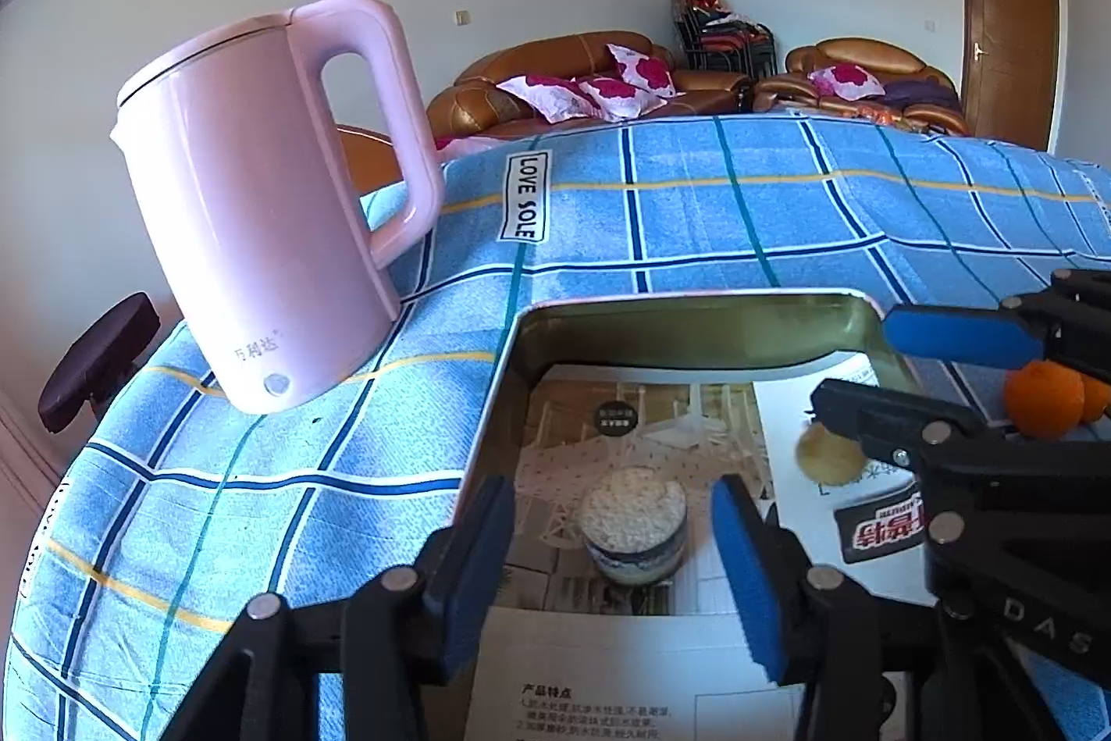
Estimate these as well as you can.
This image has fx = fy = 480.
For someone behind the camera facing the same way, is the pink kettle on their right-hand side?
Answer: No
With pixel columns counted from the left edge, is the pink kettle's column minus the centre column positive or negative?
Answer: Negative
